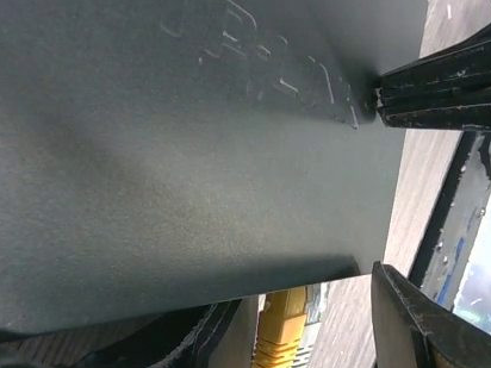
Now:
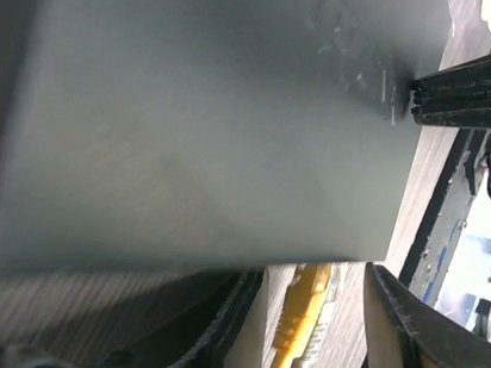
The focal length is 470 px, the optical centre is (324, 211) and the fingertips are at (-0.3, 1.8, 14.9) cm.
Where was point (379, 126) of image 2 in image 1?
[337, 130]
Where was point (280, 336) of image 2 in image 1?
[257, 367]
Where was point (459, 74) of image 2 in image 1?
[421, 69]
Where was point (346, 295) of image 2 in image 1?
[341, 304]
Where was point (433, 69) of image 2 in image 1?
[402, 62]
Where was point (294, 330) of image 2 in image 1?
[271, 361]
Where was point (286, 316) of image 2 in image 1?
[260, 345]
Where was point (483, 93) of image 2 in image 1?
[448, 90]
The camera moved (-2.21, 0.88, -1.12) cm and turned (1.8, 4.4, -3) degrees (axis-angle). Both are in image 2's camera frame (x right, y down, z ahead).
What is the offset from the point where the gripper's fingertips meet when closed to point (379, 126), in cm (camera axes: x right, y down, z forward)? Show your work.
In image 1: (337, 130)
Lens distortion: small
Corrected for the turn = (337, 130) rotated by (-1.8, -4.4, 3) degrees = (305, 145)
Shift in x = 305 - 379 = -74 px
Pixels from centre = 305 - 324 = -19 px
Depth = (focal length · move right - pixels from centre · move ahead) / shift = (470 · (-2.21) - (-19) · (-1.12)) / (-74) = (-1038.7 - 21.28) / (-74) = -1059.98 / (-74) = 14.3 cm
Right of the camera = (x - centre x) · depth / focal length = (379 - 324) · 14.3 / 470 = 1.7 cm
Down from the camera = (y - centre y) · depth / focal length = (126 - 211) · 14.3 / 470 = -2.6 cm
Offset = (right, down, depth) - fingertips = (1.7, -2.6, 14.3) - (-0.3, 1.8, 14.9) = (2.0, -4.4, -0.6) cm
Between the fingers? no
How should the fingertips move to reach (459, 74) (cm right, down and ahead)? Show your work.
In image 1: (421, 69)
Lens distortion: small
Corrected for the turn = (421, 69) rotated by (-1.8, -4.4, 3) degrees = (390, 91)
Shift in x = 390 - 459 = -69 px
Pixels from centre = 390 - 324 = 66 px
Depth = (focal length · move right - pixels from centre · move ahead) / shift = (470 · (-2.21) - 66 · (-1.12)) / (-69) = (-1038.7 - (-73.92)) / (-69) = -964.78 / (-69) = 14.0 cm
Right of the camera = (x - centre x) · depth / focal length = (459 - 324) · 14.0 / 470 = 4.0 cm
Down from the camera = (y - centre y) · depth / focal length = (74 - 211) · 14.0 / 470 = -4.1 cm
Offset = (right, down, depth) - fingertips = (4.0, -4.1, 14.0) - (-0.3, 1.8, 14.9) = (4.3, -5.9, -0.9) cm
Between the fingers? no
